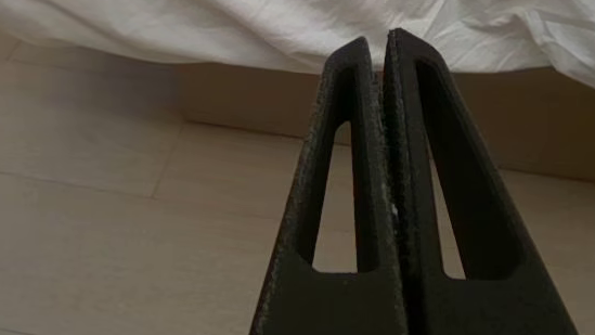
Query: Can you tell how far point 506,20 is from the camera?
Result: 0.589 m
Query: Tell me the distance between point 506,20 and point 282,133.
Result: 0.445 m
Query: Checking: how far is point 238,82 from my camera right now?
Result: 0.909 m
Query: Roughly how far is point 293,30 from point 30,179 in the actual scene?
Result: 0.512 m
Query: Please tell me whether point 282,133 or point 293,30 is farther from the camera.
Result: point 282,133
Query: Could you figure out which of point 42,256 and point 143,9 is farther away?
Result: point 42,256
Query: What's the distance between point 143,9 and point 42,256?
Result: 0.393 m
